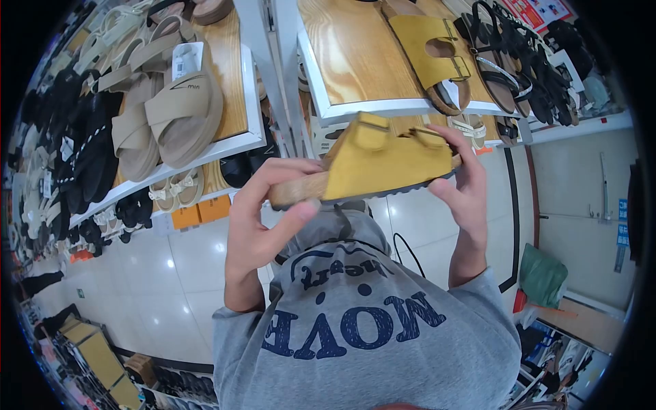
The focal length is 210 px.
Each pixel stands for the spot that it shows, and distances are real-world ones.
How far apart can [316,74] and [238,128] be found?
119mm

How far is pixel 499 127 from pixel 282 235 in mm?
1063

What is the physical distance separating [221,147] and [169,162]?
68mm

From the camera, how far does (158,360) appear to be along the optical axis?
1363mm

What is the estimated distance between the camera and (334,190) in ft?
0.628

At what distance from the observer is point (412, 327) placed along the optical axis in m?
0.215

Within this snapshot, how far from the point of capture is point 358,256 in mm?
391

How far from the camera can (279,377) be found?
18.9 cm

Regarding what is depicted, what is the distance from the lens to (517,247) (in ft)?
5.357

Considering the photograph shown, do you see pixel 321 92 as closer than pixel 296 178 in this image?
No

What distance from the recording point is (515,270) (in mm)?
1615

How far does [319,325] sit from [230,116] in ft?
0.959

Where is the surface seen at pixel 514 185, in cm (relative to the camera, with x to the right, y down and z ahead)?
(212.5, -30.6, 159.2)

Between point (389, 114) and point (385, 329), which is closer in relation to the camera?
point (385, 329)

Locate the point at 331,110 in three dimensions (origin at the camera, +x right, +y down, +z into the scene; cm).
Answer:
(0.9, -12.1, 22.7)

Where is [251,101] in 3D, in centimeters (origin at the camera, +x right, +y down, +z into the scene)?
(-8.9, -13.9, 22.3)

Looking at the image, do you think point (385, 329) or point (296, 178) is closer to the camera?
point (296, 178)

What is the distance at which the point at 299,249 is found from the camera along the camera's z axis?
0.493 m

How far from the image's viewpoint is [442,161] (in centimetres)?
18.7

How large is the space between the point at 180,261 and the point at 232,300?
146.6 centimetres

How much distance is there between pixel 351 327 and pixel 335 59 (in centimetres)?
34.7
